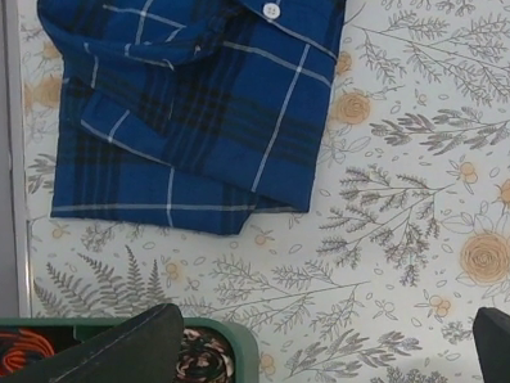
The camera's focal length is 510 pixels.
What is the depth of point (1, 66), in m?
0.478
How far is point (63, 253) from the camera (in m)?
0.426
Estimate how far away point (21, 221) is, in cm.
44.2
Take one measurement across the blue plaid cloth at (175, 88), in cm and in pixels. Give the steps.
Real span: about 21.9 cm
Edges: (63, 88), (330, 88)
Apparent span = 330 - 63 = 267 px
